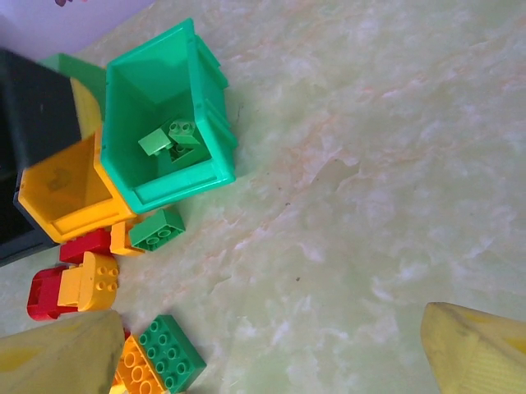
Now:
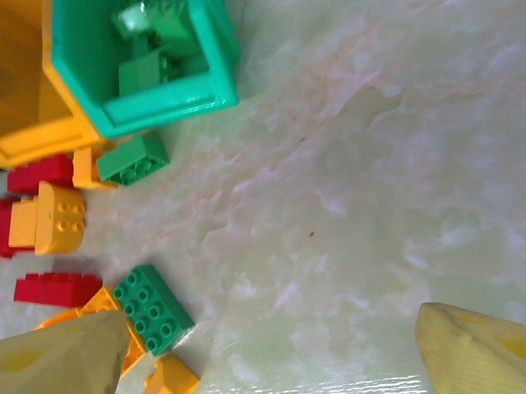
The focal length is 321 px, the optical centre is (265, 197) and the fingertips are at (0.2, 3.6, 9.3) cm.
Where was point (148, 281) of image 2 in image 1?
[167, 327]
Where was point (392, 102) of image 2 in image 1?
[352, 170]
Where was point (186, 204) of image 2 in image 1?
[199, 262]
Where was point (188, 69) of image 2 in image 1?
[197, 159]
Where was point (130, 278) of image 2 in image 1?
[152, 326]
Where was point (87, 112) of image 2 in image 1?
[123, 195]
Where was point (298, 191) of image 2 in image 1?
[285, 245]
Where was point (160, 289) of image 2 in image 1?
[176, 334]
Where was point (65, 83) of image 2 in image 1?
[108, 174]
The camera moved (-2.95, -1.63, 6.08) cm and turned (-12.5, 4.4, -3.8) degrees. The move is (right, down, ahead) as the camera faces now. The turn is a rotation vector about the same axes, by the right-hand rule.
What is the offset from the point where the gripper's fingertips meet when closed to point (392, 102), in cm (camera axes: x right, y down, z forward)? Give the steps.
Match in image 1: (352, 170)
Lens distortion: small
Without the rotation = (352, 170) rotated by (12.5, -4.4, 3.8) degrees = (333, 103)
Parallax in x = 333 − 392 = -59 px
Pixels from centre = 333 − 265 = 68 px
Depth = (focal length × move right − pixels from centre × move ahead) ÷ parallax = (321 × (-2.95) − 68 × 6.08) ÷ (-59) = (-946.95 − 413.44) ÷ (-59) = -1360.39 ÷ (-59) = 23.1 cm
Right of the camera = (x − centre x) × depth ÷ focal length = (392 − 265) × 23.1 ÷ 321 = 9.1 cm
Down from the camera = (y − centre y) × depth ÷ focal length = (102 − 197) × 23.1 ÷ 321 = -6.8 cm
From the fingertips = (right, down, depth) − fingertips = (9.1, -6.8, 23.1) − (0.2, 3.6, 9.3) = (8.9, -10.4, 13.8) cm
If I closed now, would that point be between the fingertips? no
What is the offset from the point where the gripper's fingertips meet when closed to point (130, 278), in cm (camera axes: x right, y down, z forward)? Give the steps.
Match in image 1: (152, 326)
Lens distortion: small
Without the rotation = (152, 326) rotated by (12.5, -4.4, 3.8) degrees = (125, 245)
Parallax in y = 245 − 278 = -33 px
Pixels from centre = 245 − 197 = 48 px
Depth = (focal length × move down − pixels from centre × move ahead) ÷ parallax = (321 × (-1.63) − 48 × 6.08) ÷ (-33) = (-523.23 − 291.84) ÷ (-33) = -815.07 ÷ (-33) = 24.7 cm
Right of the camera = (x − centre x) × depth ÷ focal length = (130 − 265) × 24.7 ÷ 321 = -10.4 cm
Down from the camera = (y − centre y) × depth ÷ focal length = (278 − 197) × 24.7 ÷ 321 = 6.2 cm
From the fingertips = (right, down, depth) − fingertips = (-10.4, 6.2, 24.7) − (0.2, 3.6, 9.3) = (-10.6, 2.6, 15.4) cm
If I closed now, would that point be between the fingertips? no
